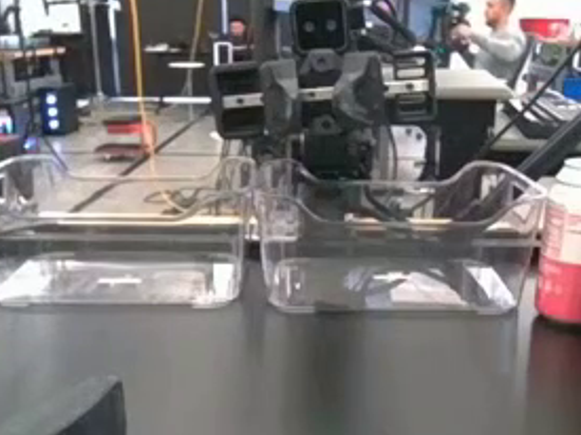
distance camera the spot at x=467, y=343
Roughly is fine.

520 mm

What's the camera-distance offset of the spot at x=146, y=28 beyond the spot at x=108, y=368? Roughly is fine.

4125 mm

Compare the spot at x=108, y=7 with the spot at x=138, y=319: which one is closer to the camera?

the spot at x=138, y=319

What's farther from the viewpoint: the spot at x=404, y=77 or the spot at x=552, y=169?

the spot at x=552, y=169

